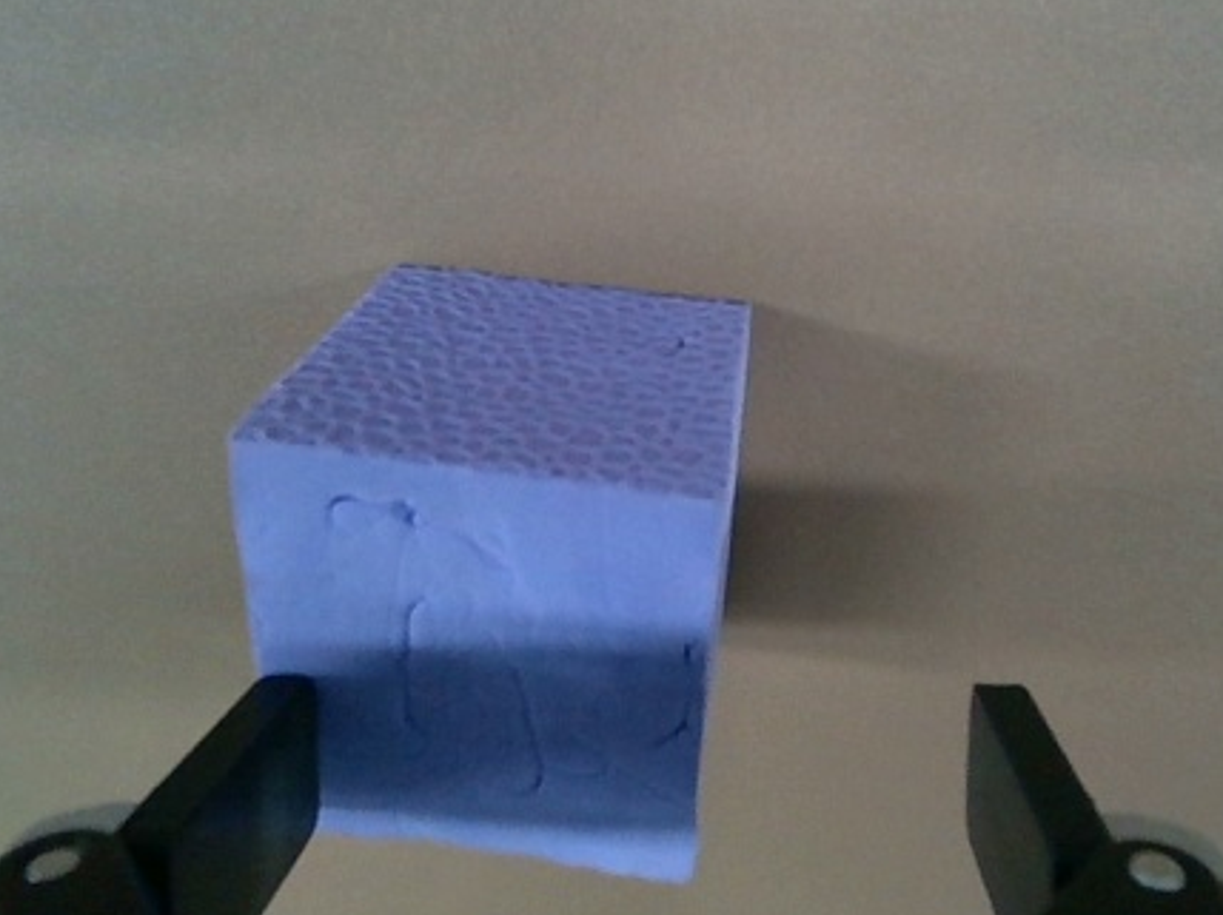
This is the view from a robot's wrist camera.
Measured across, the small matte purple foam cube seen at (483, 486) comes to 5.8 cm.
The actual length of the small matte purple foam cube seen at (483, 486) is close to 8.2 cm.
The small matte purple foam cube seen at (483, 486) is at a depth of 12.7 cm.
